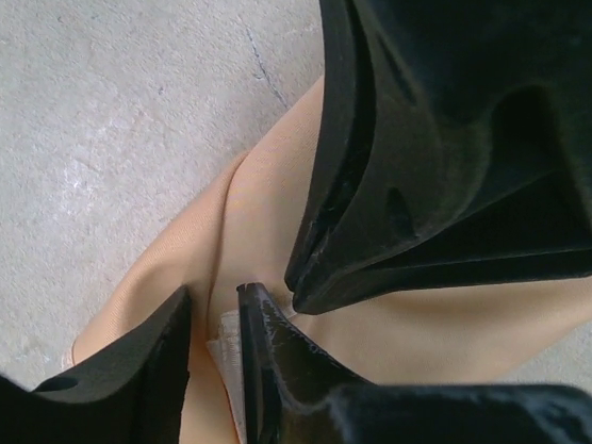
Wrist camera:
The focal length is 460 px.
Camera distance of the cloth @ (448, 319)? Answer in a sentence.
From where the picture was taken, the cloth @ (448, 319) is about 6.0 inches away.
Camera distance of the spot at pixel (227, 309)? Answer in a sentence.
From where the picture was taken, the spot at pixel (227, 309) is about 6.1 inches away.
Camera distance of the spot at pixel (346, 197)? Answer in a sentence.
From where the picture was taken, the spot at pixel (346, 197) is about 3.9 inches away.
Camera distance of the spot at pixel (283, 349)? Answer in a sentence.
From where the picture was taken, the spot at pixel (283, 349) is about 3.7 inches away.
Camera distance of the spot at pixel (97, 420)? Answer in a sentence.
From where the picture was taken, the spot at pixel (97, 420) is about 2.0 inches away.
Camera distance of the spot at pixel (48, 42)? Answer in a sentence.
From where the picture was taken, the spot at pixel (48, 42) is about 5.5 inches away.
